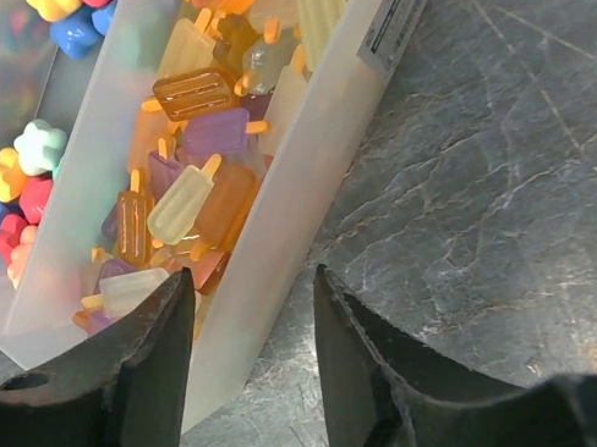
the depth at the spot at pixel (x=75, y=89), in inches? The camera is 8.7 in from the spot at pixel (x=75, y=89).
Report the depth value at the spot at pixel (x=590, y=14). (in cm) About 16.0 cm from the camera.
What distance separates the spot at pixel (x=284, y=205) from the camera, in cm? The camera is 15.3 cm from the spot at pixel (x=284, y=205).
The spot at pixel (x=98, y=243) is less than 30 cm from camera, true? Yep.
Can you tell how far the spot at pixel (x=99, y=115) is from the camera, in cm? Somewhere near 17.3 cm.
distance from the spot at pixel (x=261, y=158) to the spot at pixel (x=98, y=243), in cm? ~7.3 cm
